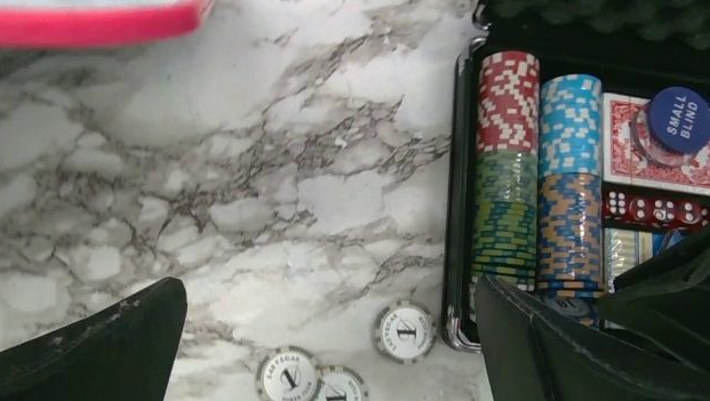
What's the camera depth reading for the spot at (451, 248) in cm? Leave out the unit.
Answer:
31.4
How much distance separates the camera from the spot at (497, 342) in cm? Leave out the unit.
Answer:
12.5
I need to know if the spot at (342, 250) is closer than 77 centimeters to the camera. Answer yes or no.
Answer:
Yes.
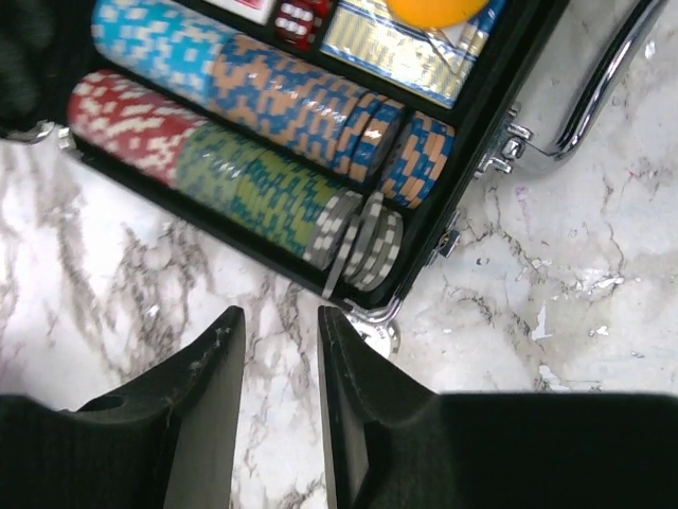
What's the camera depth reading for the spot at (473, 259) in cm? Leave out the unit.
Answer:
23.6
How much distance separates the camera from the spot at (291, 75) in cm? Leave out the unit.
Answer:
19.8
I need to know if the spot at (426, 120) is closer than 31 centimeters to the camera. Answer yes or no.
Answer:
Yes.
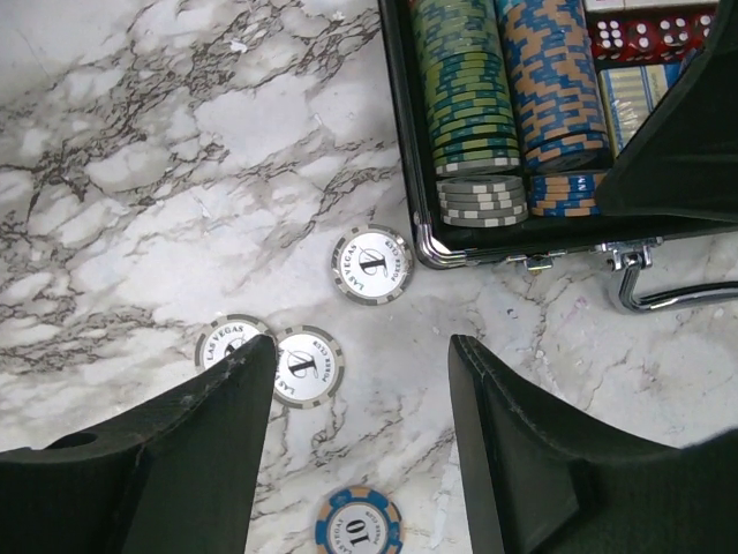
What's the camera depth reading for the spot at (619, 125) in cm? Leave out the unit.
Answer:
23.7
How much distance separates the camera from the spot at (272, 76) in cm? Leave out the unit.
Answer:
26.3
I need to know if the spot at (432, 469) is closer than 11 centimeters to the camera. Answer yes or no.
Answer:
No.
